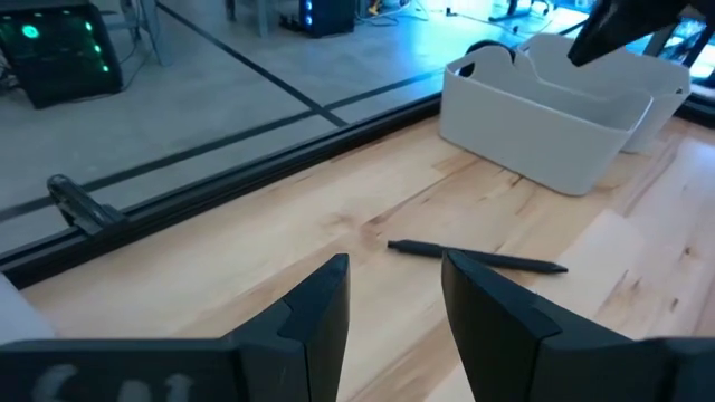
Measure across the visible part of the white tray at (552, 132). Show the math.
Actual size ~ 17.7 cm
Opposite edges: (443, 91), (621, 148)
Apparent size = sqrt((621 - 443)**2 + (148 - 91)**2) = 187 px
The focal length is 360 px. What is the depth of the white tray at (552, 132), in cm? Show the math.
Distance from the camera = focal length * actual size / apparent size = 360 * 17.7 / 187 = 34.1 cm
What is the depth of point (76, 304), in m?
0.237
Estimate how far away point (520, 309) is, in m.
0.068
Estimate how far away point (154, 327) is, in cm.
22.9
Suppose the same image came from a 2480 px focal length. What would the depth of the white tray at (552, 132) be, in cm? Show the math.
Distance from the camera = focal length * actual size / apparent size = 2480 * 17.7 / 187 = 234.7 cm
